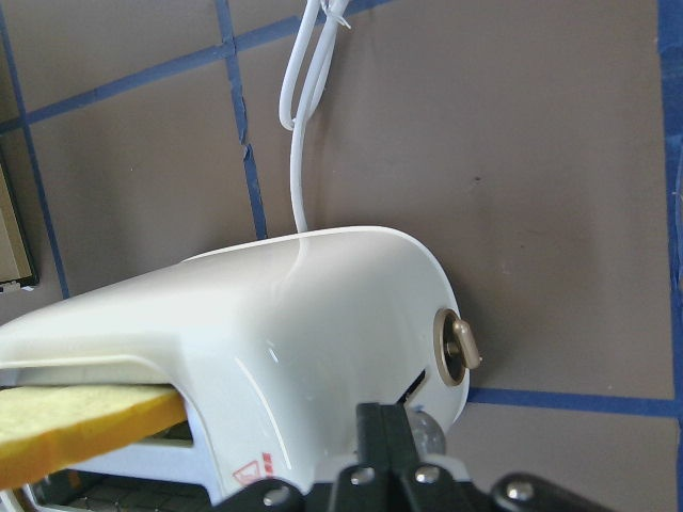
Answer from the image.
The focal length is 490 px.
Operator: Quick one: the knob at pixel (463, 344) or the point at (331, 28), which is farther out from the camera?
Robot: the point at (331, 28)
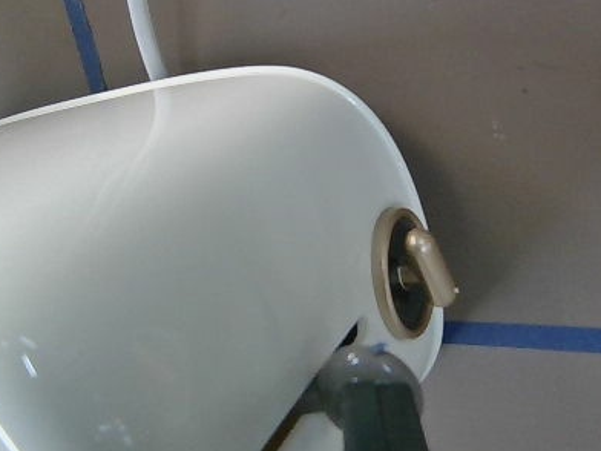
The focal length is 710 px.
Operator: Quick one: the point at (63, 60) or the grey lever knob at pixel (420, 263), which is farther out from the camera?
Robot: the point at (63, 60)
